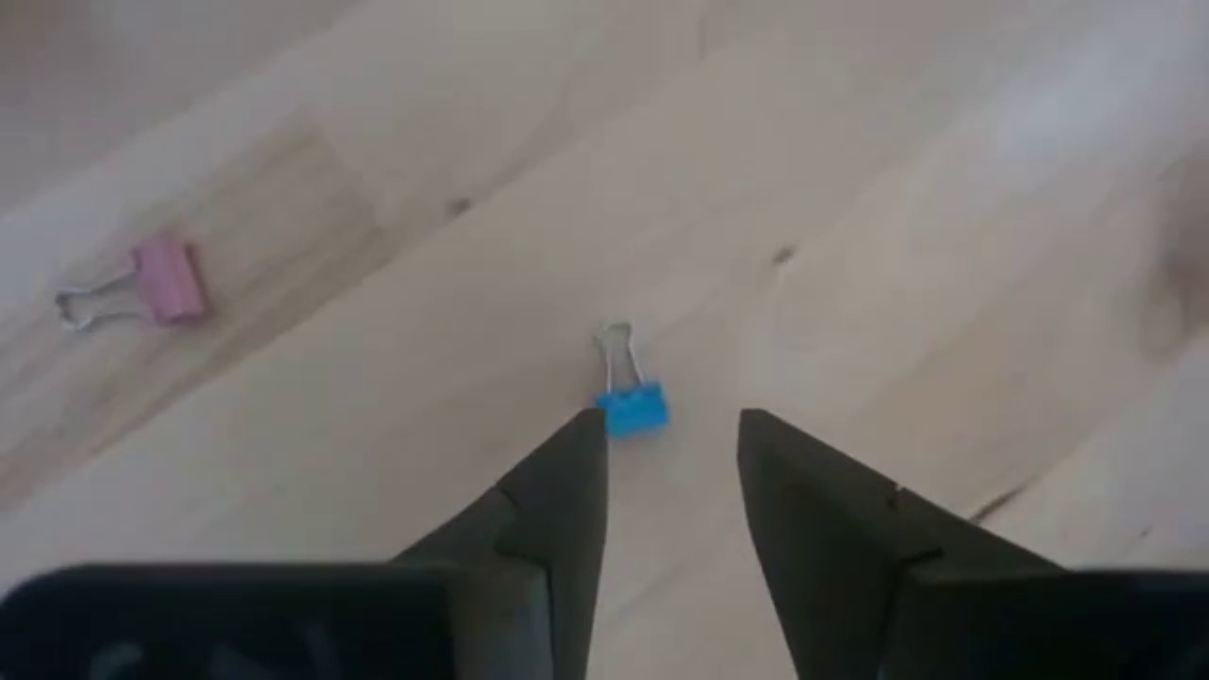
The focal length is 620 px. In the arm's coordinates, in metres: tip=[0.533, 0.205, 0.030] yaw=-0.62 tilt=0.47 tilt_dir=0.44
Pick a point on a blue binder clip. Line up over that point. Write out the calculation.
Blue binder clip: at (635, 407)
Spot straight below the gripper: (624, 431)
Offset right in the image ≈ 0.003 m
Offset up in the image ≈ 0.005 m
Image right, in the arm's axes = (cos(yaw), sin(yaw)) = (cos(-0.62), sin(-0.62)) = (0.814, -0.581)
Image up, in the arm's axes = (-sin(yaw), cos(yaw)) = (0.581, 0.814)
Move = offset right × image right + offset up × image up = 0.003 × (0.814, -0.581) + 0.005 × (0.581, 0.814) = (0.005, 0.002) m
Goal = tip + move = (0.533, 0.205) + (0.005, 0.002) = (0.538, 0.207) m
Distance to move = √(0.005² + 0.002²) = 0.005 m
Already lined up (within 0.02 m)? 0.005 < 0.02, so yes
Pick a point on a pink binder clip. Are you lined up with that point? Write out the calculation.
Pink binder clip: at (161, 274)
Spot straight below the gripper: (624, 431)
Offset right in the image ≈ -0.089 m
Offset up in the image ≈ 0.030 m
Image right, in the arm's axes = (cos(yaw), sin(yaw)) = (cos(-0.62), sin(-0.62)) = (0.814, -0.581)
Image up, in the arm's axes = (-sin(yaw), cos(yaw)) = (0.581, 0.814)
Move = offset right × image right + offset up × image up = -0.089 × (0.814, -0.581) + 0.030 × (0.581, 0.814) = (-0.055, 0.076) m
Goal = tip + move = (0.533, 0.205) + (-0.055, 0.076) = (0.478, 0.281) m
Distance to move = √((-0.055)² + 0.076²) = 0.094 m
Lined up (within 0.02 m)? 0.094 ≥ 0.02, so no
